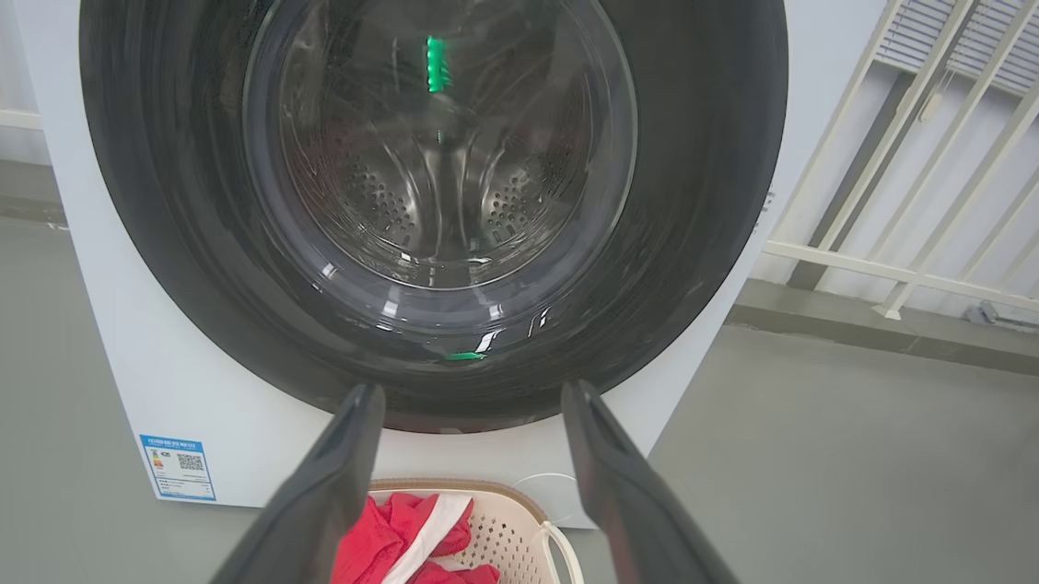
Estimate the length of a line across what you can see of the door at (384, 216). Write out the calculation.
True size ≈ 48.9 cm
Endpoints: (121, 216), (757, 216)
Apparent size = 757 − 121 = 636 px
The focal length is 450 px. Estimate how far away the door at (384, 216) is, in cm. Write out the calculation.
Distance = focal length × true size ÷ apparent size = 450 × 48.9 ÷ 636 = 34.6 cm
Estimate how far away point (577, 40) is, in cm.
32.0
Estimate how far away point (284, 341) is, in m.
0.397
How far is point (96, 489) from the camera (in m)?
0.568
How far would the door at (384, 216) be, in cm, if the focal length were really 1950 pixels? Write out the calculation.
Distance = focal length × true size ÷ apparent size = 1950 × 48.9 ÷ 636 = 149.9 cm
